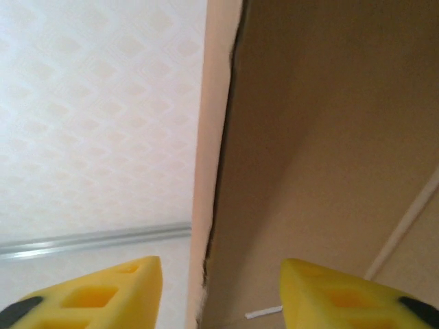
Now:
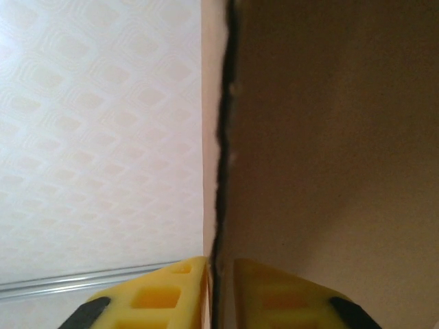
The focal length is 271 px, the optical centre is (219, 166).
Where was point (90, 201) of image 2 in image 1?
[63, 159]
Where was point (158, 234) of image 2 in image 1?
[132, 198]
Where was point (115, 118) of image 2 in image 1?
[92, 68]
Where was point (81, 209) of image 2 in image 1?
[53, 167]
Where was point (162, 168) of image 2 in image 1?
[139, 126]
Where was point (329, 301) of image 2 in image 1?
on the gripper
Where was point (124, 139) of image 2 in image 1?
[101, 92]
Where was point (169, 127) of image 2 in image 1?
[148, 82]
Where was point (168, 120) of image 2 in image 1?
[147, 75]
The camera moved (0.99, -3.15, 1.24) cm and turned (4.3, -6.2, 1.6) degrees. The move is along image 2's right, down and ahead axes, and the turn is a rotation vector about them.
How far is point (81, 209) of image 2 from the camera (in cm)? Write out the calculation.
Same point in image 1: (53, 167)
Lens distortion: small
With the camera's turn undone = (53, 167) rotated by (-4.3, 6.2, -1.6) degrees = (91, 191)
Disparity in y = 191 − 209 = -18 px
Pixels from centre = 191 − 166 = 25 px
Depth = (focal length × move down − pixels from centre × move ahead) / disparity = (271 × (-3.15) − 25 × 1.24) / (-18) = (-853.65 − 31) / (-18) = -884.65 / (-18) = 49.1 cm
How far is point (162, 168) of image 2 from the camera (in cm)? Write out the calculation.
Same point in image 1: (139, 126)
Lens distortion: small
With the camera's turn undone = (139, 126) rotated by (-4.3, 6.2, -1.6) degrees = (170, 149)
Disparity in y = 149 − 168 = -19 px
Pixels from centre = 149 − 166 = -17 px
Depth = (focal length × move down − pixels from centre × move ahead) / disparity = (271 × (-3.15) − (-17) × 1.24) / (-19) = (-853.65 − (-21.08)) / (-19) = -832.57 / (-19) = 43.8 cm
